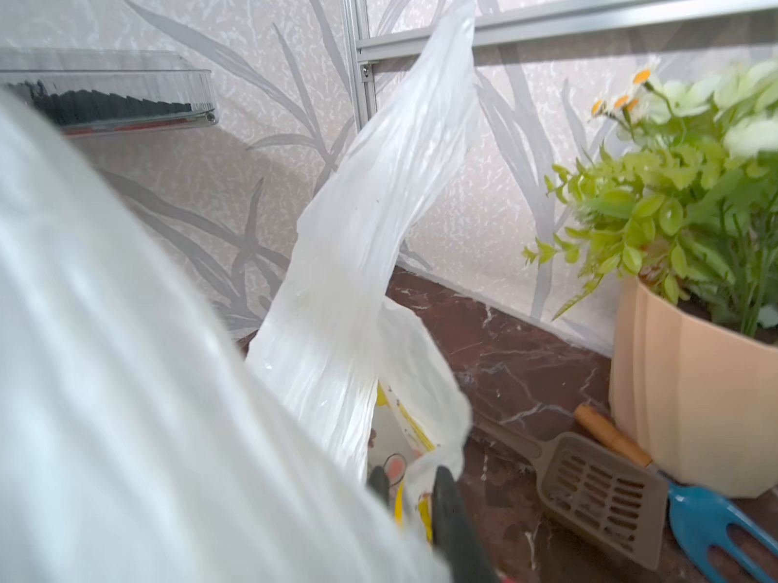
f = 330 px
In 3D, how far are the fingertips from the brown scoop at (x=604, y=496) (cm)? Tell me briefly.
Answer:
Around 32.7cm, I'd say.
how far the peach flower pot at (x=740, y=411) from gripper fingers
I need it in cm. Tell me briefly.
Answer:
Estimated at 30.2cm.
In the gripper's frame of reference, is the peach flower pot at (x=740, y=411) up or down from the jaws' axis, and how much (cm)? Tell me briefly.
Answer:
The gripper should go 10.0cm down.
